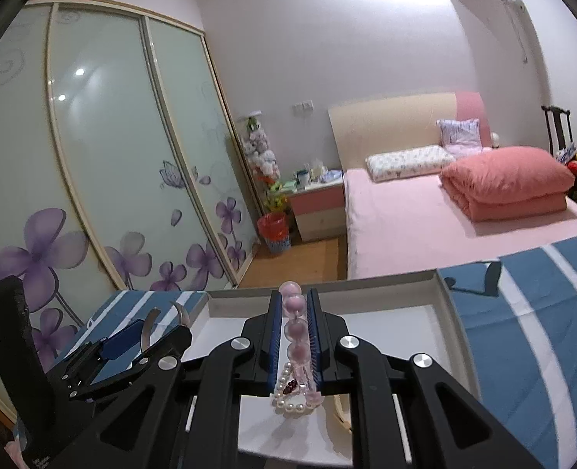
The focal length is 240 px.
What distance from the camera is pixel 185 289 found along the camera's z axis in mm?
1292

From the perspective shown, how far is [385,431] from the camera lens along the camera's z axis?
3.8cm

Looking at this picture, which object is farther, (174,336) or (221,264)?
(221,264)

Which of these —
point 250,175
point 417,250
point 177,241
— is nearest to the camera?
point 417,250

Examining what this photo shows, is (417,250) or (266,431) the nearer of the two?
(266,431)

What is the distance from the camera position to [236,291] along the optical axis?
1.081ft

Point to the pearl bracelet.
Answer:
[291, 401]

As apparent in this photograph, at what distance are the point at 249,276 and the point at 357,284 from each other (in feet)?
5.412

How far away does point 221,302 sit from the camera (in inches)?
13.36

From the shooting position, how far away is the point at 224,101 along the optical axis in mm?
1955

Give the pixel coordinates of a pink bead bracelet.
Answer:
[296,330]

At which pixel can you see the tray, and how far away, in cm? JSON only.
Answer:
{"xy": [445, 299], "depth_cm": 20.7}

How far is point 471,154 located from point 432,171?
439 millimetres

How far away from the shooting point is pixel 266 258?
6.710 feet

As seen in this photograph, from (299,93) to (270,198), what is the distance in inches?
38.66

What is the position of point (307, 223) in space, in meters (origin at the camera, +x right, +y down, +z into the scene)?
(0.161, -0.091, 1.994)

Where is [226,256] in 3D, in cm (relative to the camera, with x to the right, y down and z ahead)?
(-45.1, 15.6, 168.9)

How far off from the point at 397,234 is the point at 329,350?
39.17 inches

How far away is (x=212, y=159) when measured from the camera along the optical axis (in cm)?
172.8

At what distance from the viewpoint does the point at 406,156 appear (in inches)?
62.17
